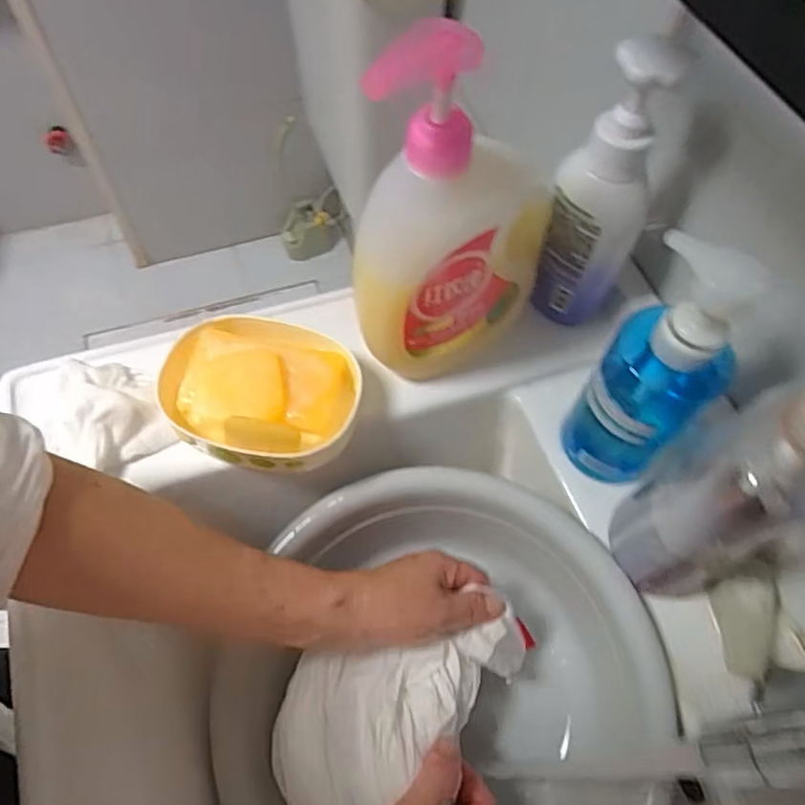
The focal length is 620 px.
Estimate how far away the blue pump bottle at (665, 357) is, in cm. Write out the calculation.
Edges: (731, 249), (603, 482)
Real size ≈ 16.3 cm
Size in the image = sqrt((731 - 603)^2 + (482 - 249)^2) = 266 px
Depth = focal length * real size / size in the image = 620 * 16.3 / 266 = 38.0 cm
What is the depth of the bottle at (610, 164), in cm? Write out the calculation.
Edges: (643, 37), (565, 325)
Real size ≈ 20.2 cm
Size in the image = sqrt((643 - 565)^2 + (325 - 37)^2) = 298 px
Depth = focal length * real size / size in the image = 620 * 20.2 / 298 = 42.0 cm
